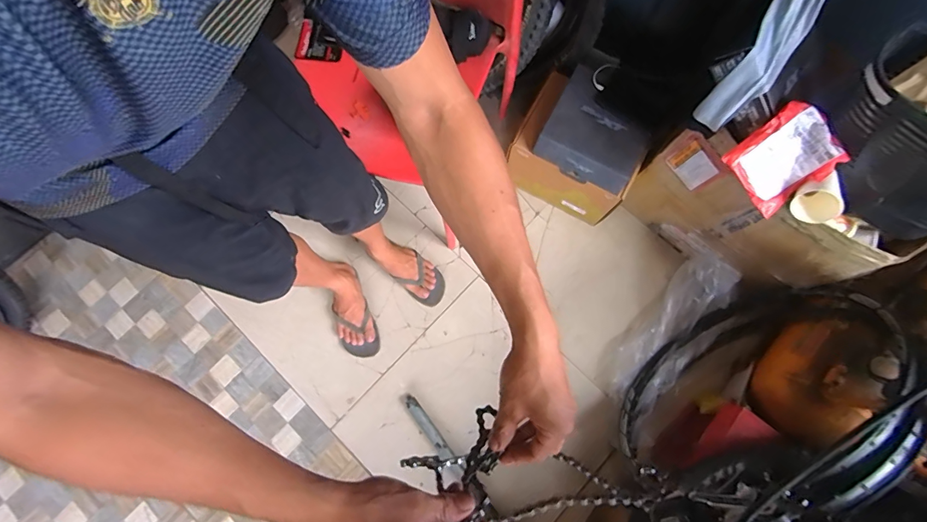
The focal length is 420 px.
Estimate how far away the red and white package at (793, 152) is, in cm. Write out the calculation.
Endpoints: (742, 185), (827, 123)
Actual size ~ 18.5 cm
Size in pixels = sqrt((827 - 742)**2 + (185 - 123)**2) = 105 px
Distance from the camera = focal length * actual size / size in pixels = 420 * 18.5 / 105 = 74.0 cm
